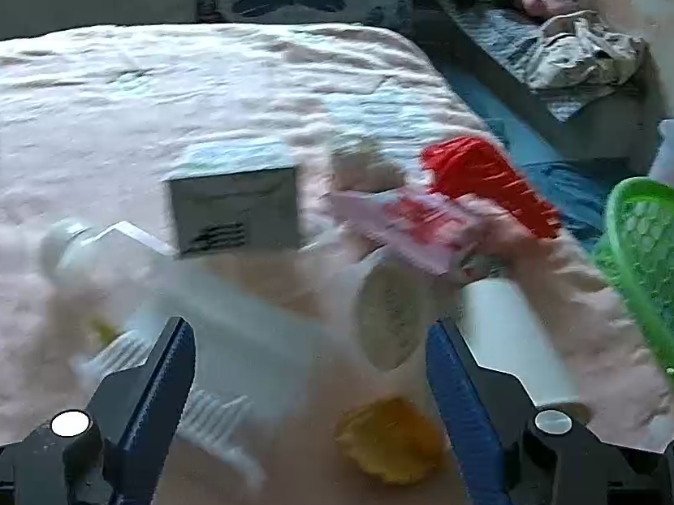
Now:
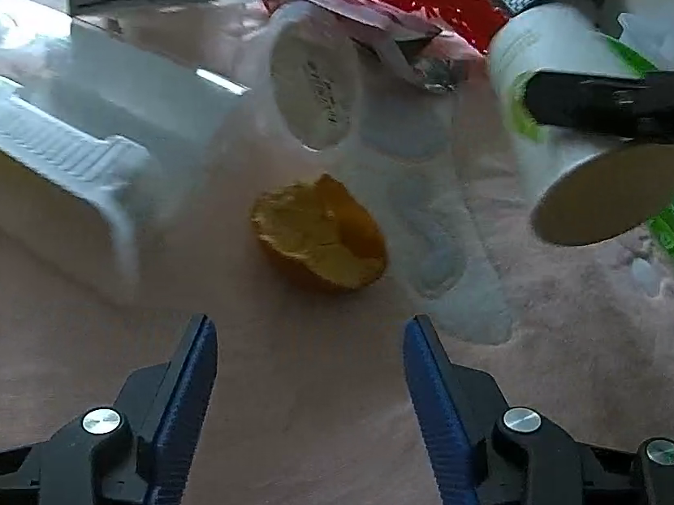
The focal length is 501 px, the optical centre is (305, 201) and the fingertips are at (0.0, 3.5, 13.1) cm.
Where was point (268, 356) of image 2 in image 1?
out of view
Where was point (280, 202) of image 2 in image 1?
[361, 419]
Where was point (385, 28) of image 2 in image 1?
[449, 263]
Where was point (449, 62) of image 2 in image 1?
[502, 246]
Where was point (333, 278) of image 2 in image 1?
[401, 477]
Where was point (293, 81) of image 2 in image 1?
[372, 317]
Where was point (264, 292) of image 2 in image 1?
[347, 489]
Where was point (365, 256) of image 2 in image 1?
[427, 460]
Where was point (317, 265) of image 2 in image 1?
[389, 472]
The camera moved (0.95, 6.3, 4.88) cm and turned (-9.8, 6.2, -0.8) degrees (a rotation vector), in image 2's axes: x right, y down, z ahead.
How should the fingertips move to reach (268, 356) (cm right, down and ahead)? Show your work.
In image 1: out of view, so can't triangulate
Depth ~ 15.9 cm
Right of the camera ~ -1.2 cm
Down from the camera ~ 5.1 cm
Offset = (right, down, depth) - fingertips = (-1.2, 5.1, 15.9) - (0.0, 3.5, 13.1) = (-1.2, 1.6, 2.8) cm
Between the fingers? no
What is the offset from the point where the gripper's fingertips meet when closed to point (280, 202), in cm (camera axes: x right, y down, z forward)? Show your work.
In image 1: (361, 419)
Lens distortion: too large to triangulate
Depth ~ 17.7 cm
Right of the camera = (x - centre x) * depth / focal length = (280 - 305) * 17.7 / 501 = -0.9 cm
Down from the camera = (y - centre y) * depth / focal length = (202 - 201) * 17.7 / 501 = 0.0 cm
Offset = (right, down, depth) - fingertips = (-0.9, 0.0, 17.7) - (0.0, 3.5, 13.1) = (-0.9, -3.5, 4.6) cm
Between the fingers? no
